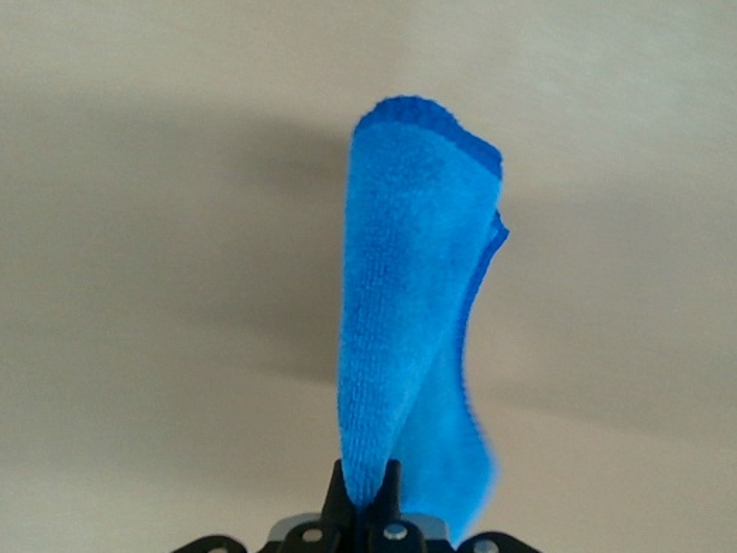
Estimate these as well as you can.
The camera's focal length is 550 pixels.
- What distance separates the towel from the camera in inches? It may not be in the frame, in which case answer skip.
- 5.7 inches, roughly.
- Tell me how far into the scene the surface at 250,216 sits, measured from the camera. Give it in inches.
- The depth is 13.5 inches.
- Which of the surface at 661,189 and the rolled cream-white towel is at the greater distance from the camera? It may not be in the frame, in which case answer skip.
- skip
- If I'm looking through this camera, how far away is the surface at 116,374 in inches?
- Approximately 15.3 inches.
